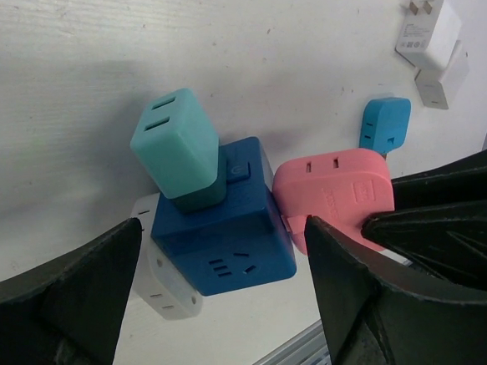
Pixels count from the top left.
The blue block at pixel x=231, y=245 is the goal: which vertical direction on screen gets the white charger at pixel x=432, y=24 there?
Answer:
Down.
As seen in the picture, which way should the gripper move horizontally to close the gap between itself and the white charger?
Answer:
Right.
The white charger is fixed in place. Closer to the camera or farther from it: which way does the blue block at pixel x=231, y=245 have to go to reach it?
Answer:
Farther.
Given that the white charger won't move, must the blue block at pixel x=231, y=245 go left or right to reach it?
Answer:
Right.
